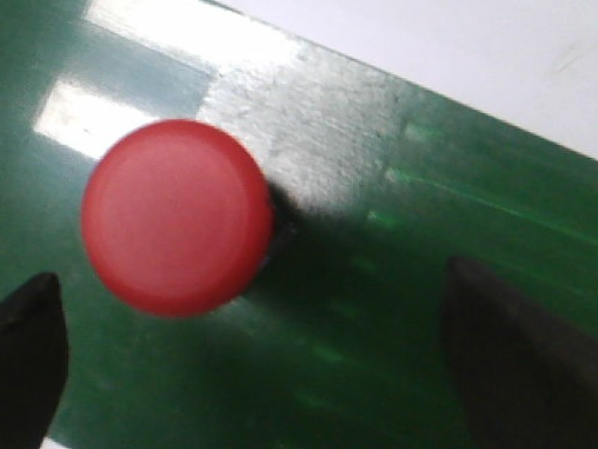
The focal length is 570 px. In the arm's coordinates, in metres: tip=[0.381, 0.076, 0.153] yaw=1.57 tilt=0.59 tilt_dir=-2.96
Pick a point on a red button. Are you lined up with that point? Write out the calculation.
Red button: pixel (175, 216)
Where the gripper would land: (283, 299)
Error right in the picture ≈ -0.011 m
Error up in the picture ≈ 0.017 m
Picture right, in the arm's axes = (cos(yaw), sin(yaw)) = (cos(1.57), sin(1.57)) = (0.001, 1.000)
Picture up, in the arm's axes = (-sin(yaw), cos(yaw)) = (-1.000, 0.001)
Move = error right × picture right + error up × picture up = -0.011 × (0.001, 1.000) + 0.017 × (-1.000, 0.001) = (-0.017, -0.011) m
Target = tip + move = (0.381, 0.076) + (-0.017, -0.011) = (0.364, 0.065) m
Length of the move = √((-0.017)² + (-0.011)²) = 0.02025 m
Lined up (within 0.02 m)? 0.02025 ≥ 0.02, so no
